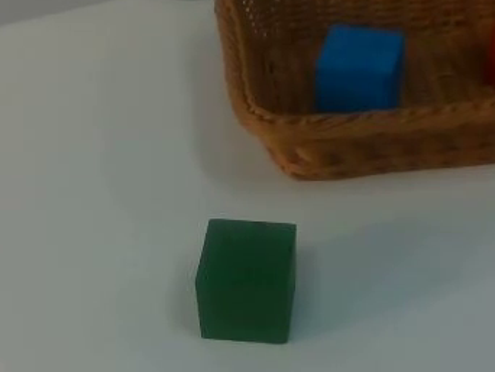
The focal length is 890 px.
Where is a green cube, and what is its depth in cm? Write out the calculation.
Location: (246, 272)
Opposite edges: (241, 341), (249, 221)
Apparent size = √((249 − 241)² + (341 − 221)²) = 120 px
True size ≈ 6.7 cm
Depth = focal length × true size / apparent size = 890 × 6.7 / 120 = 49.7 cm
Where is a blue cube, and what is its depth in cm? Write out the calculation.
Location: (359, 70)
Opposite edges: (318, 67), (401, 75)
Apparent size = √((401 − 318)² + (75 − 67)²) = 83 px
True size ≈ 5.5 cm
Depth = focal length × true size / apparent size = 890 × 5.5 / 83 = 59.0 cm
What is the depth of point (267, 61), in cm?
65.2
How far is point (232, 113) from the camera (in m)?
0.638
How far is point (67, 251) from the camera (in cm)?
55.3
